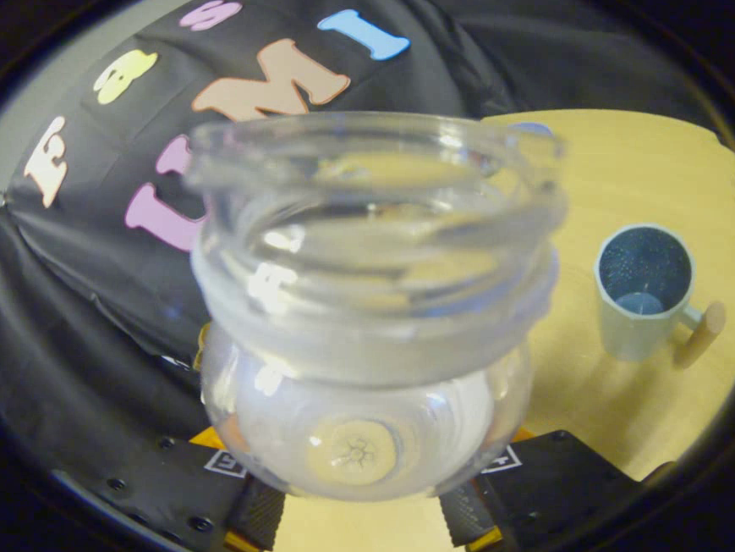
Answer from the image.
### Point x=424, y=83 is how far from point x=541, y=400?
(1) 178.2 centimetres
(2) 87.2 centimetres
(3) 42.7 centimetres
2

### Give me the range from the camera to point x=541, y=400.
(1) 126.4 centimetres
(2) 66.8 centimetres
(3) 35.3 centimetres
(4) 18.6 centimetres
4

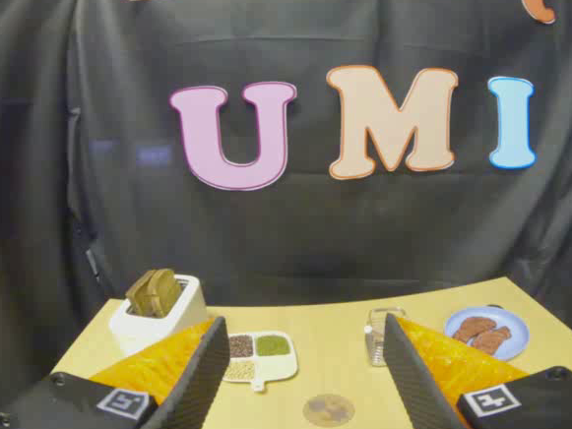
### The white divided dish at x=262, y=356 is how far from the mottled brown round coaster at x=328, y=409?
(1) 36.3 centimetres
(2) 17.3 centimetres
2

### Give me the range from the camera to the white toaster at x=158, y=317.
(1) 150.7 centimetres
(2) 86.6 centimetres
(3) 262.4 centimetres
(4) 49.7 centimetres
4

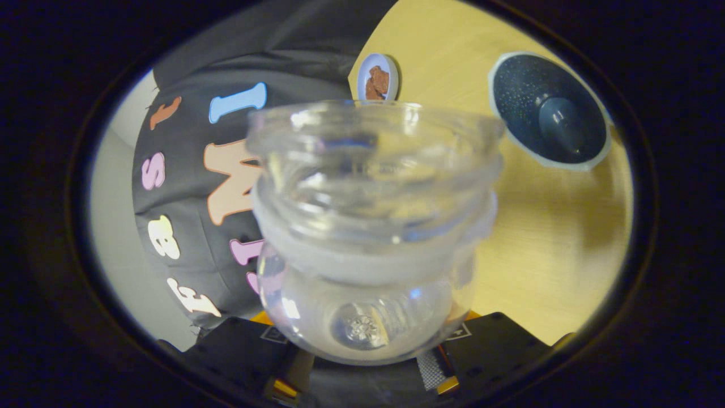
### Point x=425, y=100 is how far from the small round coaster at x=378, y=79?
(1) 15.5 centimetres
(2) 28.8 centimetres
(3) 8.3 centimetres
(4) 53.7 centimetres
1

### Give me the range from the camera to the small round coaster at x=378, y=79.
(1) 32.1 centimetres
(2) 18.0 centimetres
1

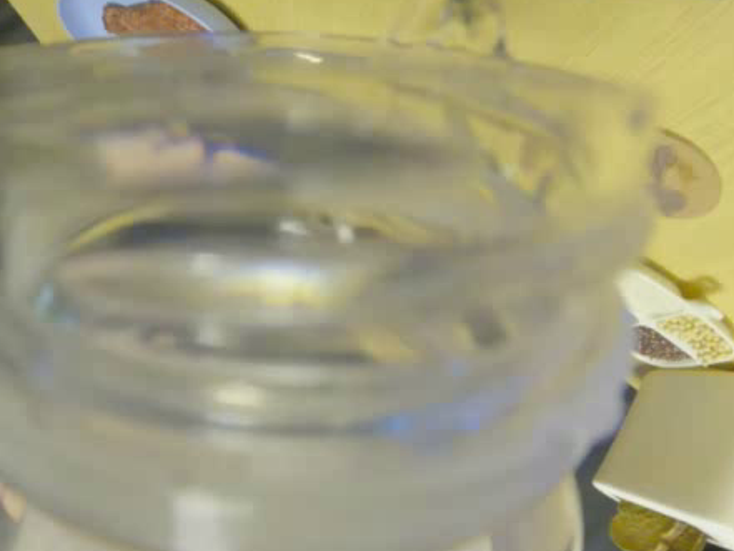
### Point x=674, y=465 is how far from point x=629, y=19?
(1) 40.8 centimetres
(2) 9.2 centimetres
(3) 24.8 centimetres
(4) 15.1 centimetres
1

### Give me the range from the camera to point x=629, y=19.
(1) 20.7 centimetres
(2) 9.9 centimetres
1

